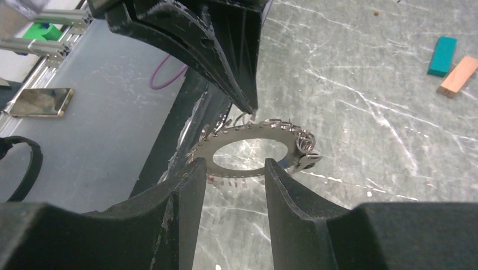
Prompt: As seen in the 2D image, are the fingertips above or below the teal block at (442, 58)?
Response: Below

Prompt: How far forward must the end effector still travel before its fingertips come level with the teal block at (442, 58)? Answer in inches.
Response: Roughly 10.8 in

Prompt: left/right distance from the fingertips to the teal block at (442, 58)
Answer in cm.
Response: Right 33.6 cm

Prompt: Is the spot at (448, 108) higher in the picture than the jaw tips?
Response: Yes

